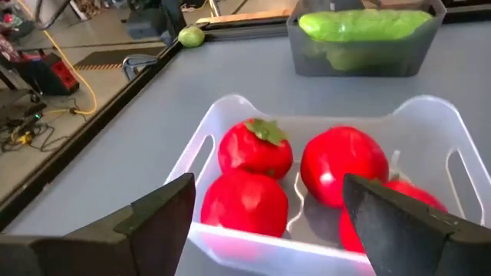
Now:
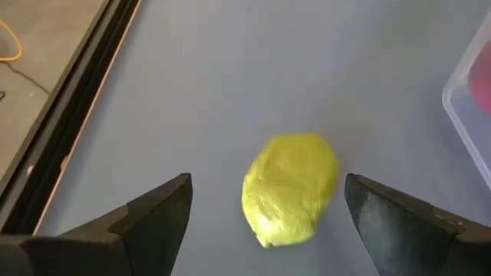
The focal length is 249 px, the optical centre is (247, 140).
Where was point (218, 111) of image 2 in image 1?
[128, 171]
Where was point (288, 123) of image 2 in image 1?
[156, 184]
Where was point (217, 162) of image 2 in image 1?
[110, 200]
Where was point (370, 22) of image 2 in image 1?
hidden
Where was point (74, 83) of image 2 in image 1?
[65, 145]
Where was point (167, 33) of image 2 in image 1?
[131, 120]
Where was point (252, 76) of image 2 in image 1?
[157, 153]
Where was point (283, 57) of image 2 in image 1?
[179, 144]
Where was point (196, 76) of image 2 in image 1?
[129, 149]
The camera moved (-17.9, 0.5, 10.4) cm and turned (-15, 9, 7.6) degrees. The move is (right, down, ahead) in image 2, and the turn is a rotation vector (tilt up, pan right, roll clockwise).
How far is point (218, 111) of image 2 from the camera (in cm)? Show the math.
Match in image 1: (128, 171)
Lens distortion: small
Corrected for the turn = (128, 171) rotated by (15, -9, -7.6) degrees = (78, 125)
Shift in x = 78 - 218 = -140 px
Pixels from centre = 78 - 247 = -169 px
Depth = (focal length × move right - pixels from centre × move ahead) / shift = (249 × (-17.9) - (-169) × 10.4) / (-140) = (-4457.1 - (-1757.6)) / (-140) = -2699.5 / (-140) = 19.3 cm
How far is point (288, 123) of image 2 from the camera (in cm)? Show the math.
Match in image 1: (156, 184)
Lens distortion: small
Corrected for the turn = (156, 184) rotated by (15, -9, -7.6) degrees = (114, 134)
Shift in x = 114 - 288 = -174 px
Pixels from centre = 114 - 247 = -133 px
Depth = (focal length × move right - pixels from centre × move ahead) / shift = (249 × (-17.9) - (-133) × 10.4) / (-174) = (-4457.1 - (-1383.2)) / (-174) = -3073.9 / (-174) = 17.7 cm
